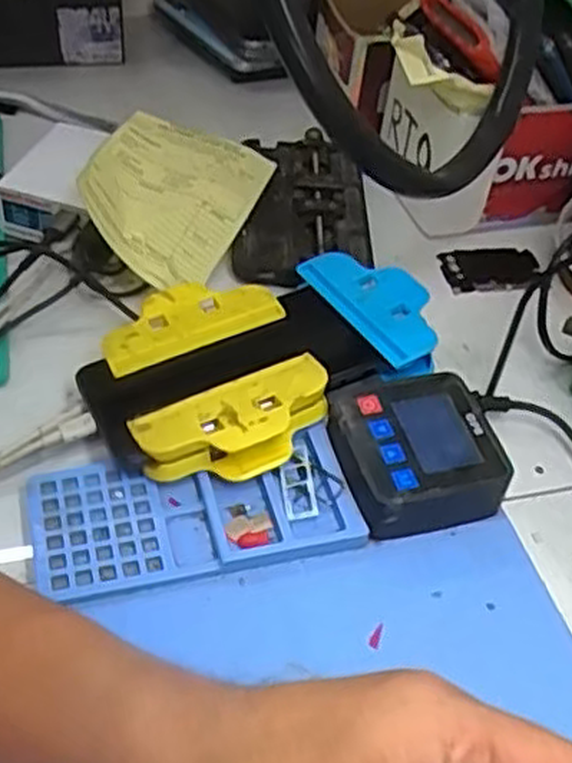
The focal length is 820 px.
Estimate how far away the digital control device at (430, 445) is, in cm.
39.8
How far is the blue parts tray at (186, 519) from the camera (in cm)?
38.2
